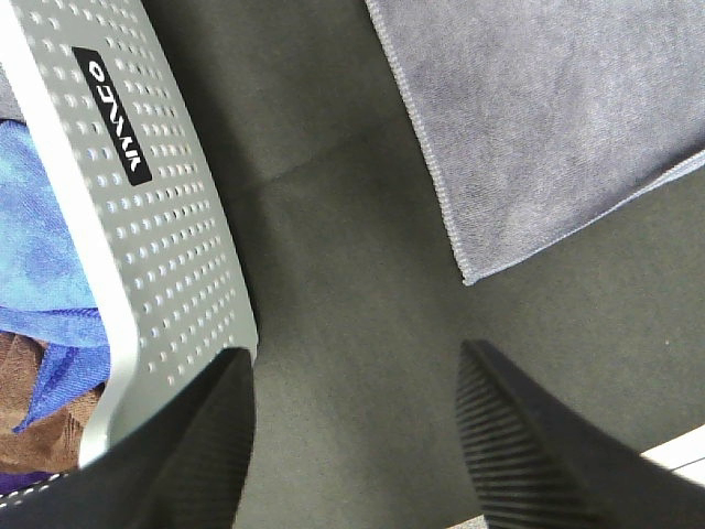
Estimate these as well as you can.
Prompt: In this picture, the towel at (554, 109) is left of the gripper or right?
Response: right

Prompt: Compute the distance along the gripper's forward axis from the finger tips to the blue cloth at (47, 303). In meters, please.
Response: 0.174 m forward.

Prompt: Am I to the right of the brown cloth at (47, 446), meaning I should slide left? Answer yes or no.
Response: yes

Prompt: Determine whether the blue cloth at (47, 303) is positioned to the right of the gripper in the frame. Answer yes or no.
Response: no

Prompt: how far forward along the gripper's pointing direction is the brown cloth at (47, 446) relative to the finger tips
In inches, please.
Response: Around 5.4 in to go.

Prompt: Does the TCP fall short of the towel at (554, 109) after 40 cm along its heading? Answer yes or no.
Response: no

